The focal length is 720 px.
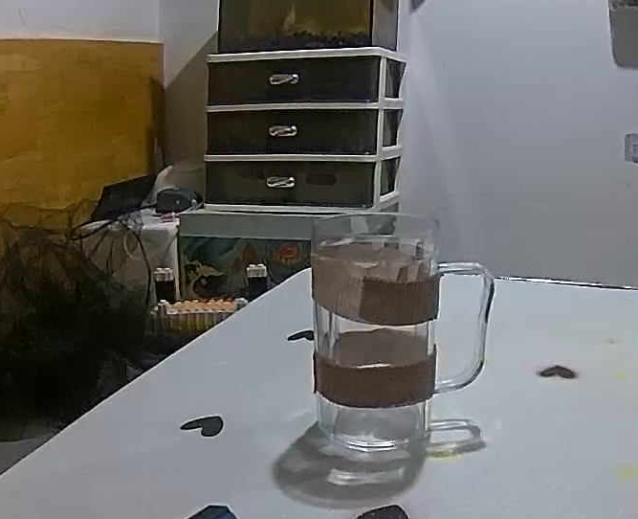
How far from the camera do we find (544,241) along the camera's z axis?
133.4 centimetres

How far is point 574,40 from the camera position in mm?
1238

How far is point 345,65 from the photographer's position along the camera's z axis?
1191 mm

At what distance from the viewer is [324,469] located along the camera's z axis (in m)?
0.388

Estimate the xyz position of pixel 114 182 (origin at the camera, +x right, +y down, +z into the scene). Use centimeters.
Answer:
(-42.0, -16.1, 141.5)

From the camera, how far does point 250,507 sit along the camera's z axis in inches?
13.89

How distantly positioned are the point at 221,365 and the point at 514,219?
92.7cm

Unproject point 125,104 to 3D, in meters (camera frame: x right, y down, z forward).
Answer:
(-0.410, -0.323, 1.437)

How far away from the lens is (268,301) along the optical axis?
2.371ft

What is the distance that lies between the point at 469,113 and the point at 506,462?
1051 millimetres

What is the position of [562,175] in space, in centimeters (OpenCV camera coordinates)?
(45.6, -16.5, 129.9)

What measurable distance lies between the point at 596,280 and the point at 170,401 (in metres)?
1.042

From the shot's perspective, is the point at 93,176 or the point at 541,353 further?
the point at 93,176

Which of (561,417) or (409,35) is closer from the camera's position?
(561,417)

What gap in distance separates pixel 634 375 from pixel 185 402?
0.333 m

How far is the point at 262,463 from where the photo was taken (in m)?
0.399

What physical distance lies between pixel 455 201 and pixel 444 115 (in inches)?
6.73

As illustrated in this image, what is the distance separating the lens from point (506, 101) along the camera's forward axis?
1311mm

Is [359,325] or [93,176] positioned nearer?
[359,325]

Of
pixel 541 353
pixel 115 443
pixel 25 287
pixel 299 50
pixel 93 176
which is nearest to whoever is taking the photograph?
pixel 115 443

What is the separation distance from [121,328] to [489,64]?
0.815m

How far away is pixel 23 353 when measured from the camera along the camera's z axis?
922 millimetres

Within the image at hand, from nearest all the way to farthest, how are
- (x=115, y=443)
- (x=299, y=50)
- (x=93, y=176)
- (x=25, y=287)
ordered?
(x=115, y=443) → (x=25, y=287) → (x=299, y=50) → (x=93, y=176)
